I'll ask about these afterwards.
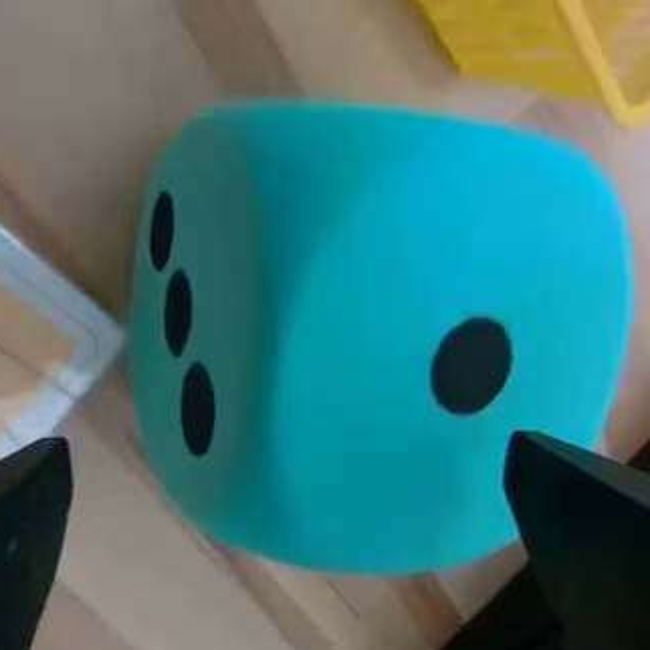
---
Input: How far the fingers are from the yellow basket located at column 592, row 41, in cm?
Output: 10.5
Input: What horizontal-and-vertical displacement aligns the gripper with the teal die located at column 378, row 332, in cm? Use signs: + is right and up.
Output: (1.0, 2.3)
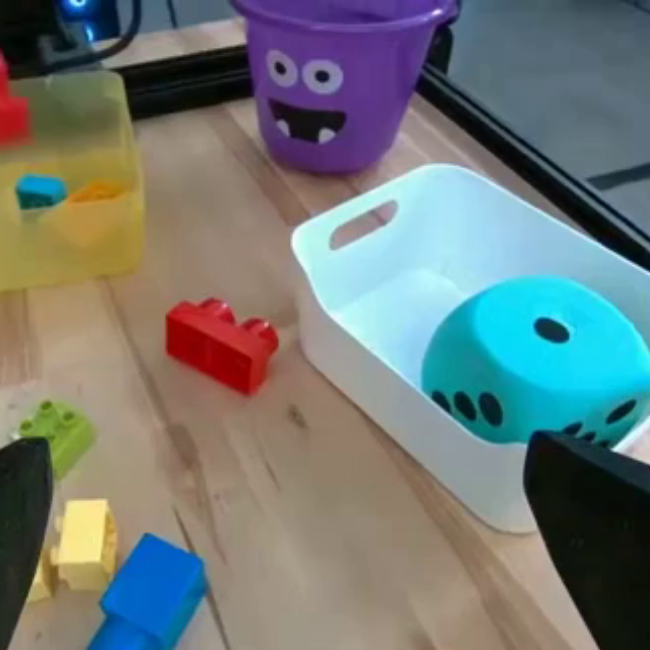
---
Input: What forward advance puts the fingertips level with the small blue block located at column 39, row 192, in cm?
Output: 39.4
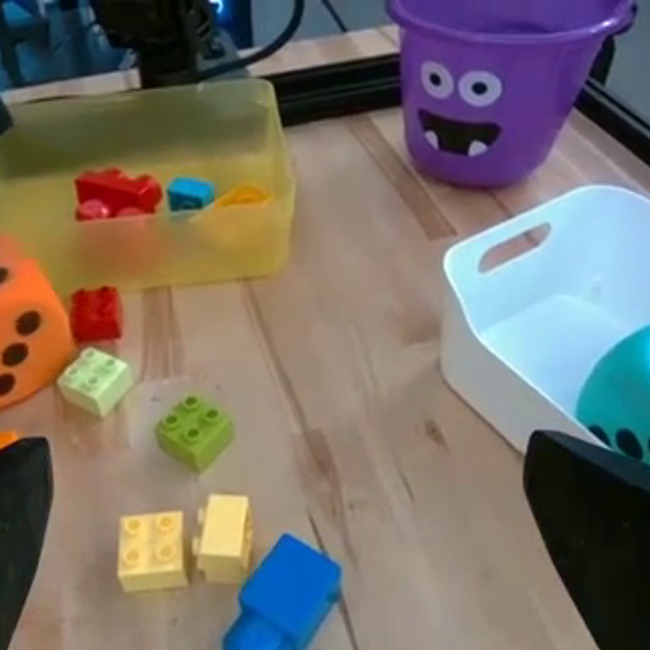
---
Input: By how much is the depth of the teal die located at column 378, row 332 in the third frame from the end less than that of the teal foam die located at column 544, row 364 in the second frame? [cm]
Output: 19.0
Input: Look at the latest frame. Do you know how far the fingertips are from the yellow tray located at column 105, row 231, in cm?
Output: 35.3
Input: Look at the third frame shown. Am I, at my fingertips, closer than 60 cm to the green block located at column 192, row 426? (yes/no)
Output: Yes
